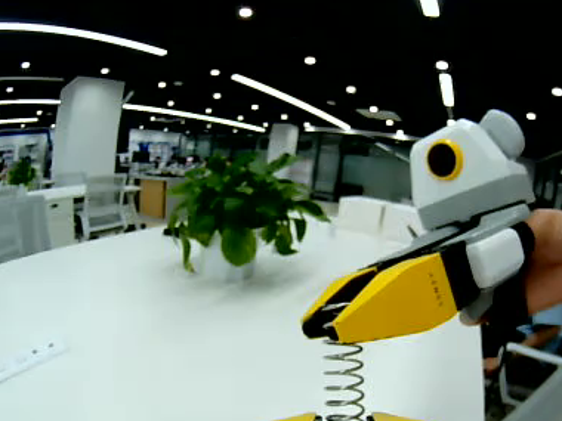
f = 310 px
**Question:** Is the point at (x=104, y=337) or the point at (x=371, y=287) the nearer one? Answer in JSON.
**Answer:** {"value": "point at (x=371, y=287)"}

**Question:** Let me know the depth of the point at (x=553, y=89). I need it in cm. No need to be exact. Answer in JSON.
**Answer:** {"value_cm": 287}

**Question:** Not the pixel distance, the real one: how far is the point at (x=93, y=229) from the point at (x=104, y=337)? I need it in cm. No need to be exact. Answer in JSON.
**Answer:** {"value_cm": 258}

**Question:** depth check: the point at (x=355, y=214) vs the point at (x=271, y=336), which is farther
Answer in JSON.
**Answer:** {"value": "point at (x=355, y=214)"}

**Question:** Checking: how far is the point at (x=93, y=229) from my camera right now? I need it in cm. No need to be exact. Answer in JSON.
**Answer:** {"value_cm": 255}

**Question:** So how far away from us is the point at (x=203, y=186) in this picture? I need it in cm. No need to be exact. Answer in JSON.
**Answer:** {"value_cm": 67}

